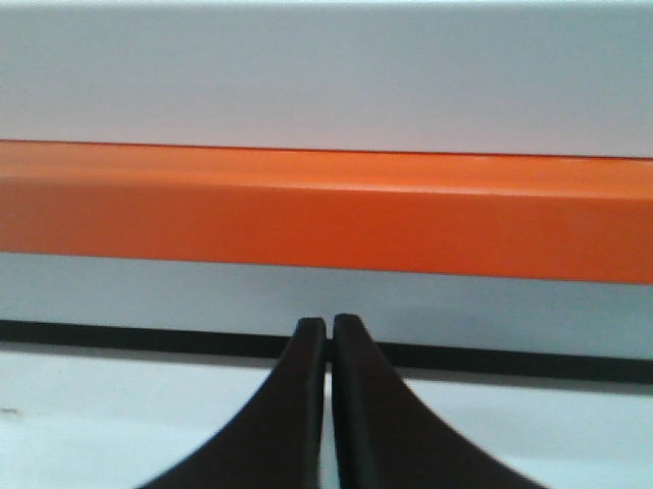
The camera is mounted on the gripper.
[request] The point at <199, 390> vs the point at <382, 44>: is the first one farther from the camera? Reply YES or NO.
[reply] YES
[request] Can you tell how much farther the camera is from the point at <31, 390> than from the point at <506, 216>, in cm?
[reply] 4.6 centimeters
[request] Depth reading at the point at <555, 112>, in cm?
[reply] 13.6 centimeters
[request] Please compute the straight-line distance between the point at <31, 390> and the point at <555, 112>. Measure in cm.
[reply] 18.8 centimeters
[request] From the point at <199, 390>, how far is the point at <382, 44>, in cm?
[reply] 12.2 centimeters
